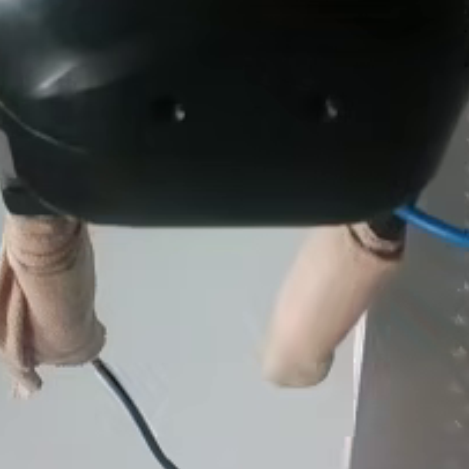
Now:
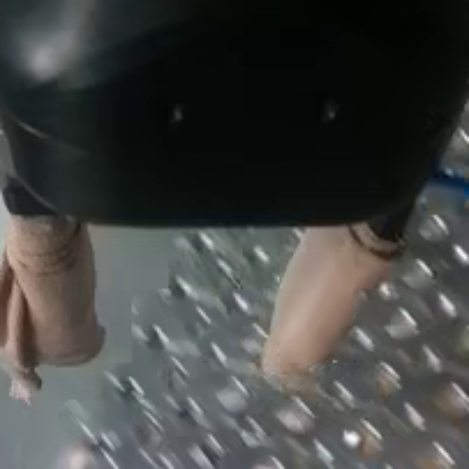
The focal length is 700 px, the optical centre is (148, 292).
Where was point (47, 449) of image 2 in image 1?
out of view
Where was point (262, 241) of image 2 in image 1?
out of view
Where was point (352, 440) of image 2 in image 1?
out of view
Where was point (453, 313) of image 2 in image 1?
out of view
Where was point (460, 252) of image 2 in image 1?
out of view
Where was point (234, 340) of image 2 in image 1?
out of view
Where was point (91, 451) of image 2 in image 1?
out of view
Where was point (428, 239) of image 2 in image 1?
out of view
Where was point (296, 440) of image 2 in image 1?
out of view
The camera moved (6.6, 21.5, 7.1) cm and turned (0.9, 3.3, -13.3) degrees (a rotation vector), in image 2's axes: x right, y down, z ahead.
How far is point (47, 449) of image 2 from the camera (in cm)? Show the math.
In image 1: out of view, so can't triangulate
Depth by eye ≈ 21.5 cm
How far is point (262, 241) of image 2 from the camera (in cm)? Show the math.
In image 1: out of view, so can't triangulate
Depth by eye ≈ 24.2 cm
